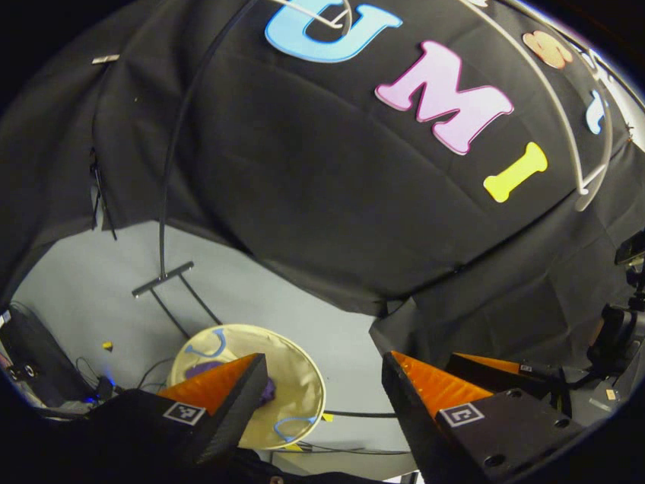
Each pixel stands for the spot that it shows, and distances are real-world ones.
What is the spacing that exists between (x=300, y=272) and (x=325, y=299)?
0.166 meters

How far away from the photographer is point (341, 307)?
38.14 inches

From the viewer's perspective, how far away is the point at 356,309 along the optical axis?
3.174 feet

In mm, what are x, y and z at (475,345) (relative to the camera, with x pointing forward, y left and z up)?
(659, -534, -407)

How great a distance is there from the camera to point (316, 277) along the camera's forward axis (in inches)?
37.21

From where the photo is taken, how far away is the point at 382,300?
943 mm

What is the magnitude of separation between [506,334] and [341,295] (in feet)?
2.177

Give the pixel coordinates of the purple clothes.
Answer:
[204, 367]

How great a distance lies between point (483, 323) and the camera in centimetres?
64.5

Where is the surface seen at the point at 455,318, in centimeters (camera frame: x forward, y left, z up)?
(70.3, -45.5, -29.4)

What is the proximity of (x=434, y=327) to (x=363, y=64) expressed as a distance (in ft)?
3.031

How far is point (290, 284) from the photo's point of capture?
969mm

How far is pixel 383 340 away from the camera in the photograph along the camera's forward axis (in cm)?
86.5

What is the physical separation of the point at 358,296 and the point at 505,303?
0.570 m

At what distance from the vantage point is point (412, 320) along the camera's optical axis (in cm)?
80.5
